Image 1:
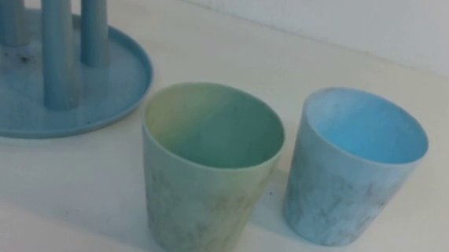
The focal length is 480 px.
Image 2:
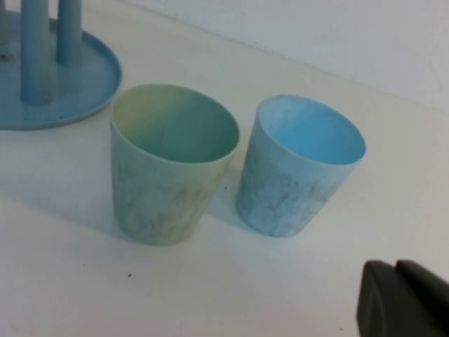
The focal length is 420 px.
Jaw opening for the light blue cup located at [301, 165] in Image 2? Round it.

7 centimetres

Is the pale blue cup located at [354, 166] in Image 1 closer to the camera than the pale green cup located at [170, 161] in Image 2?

no

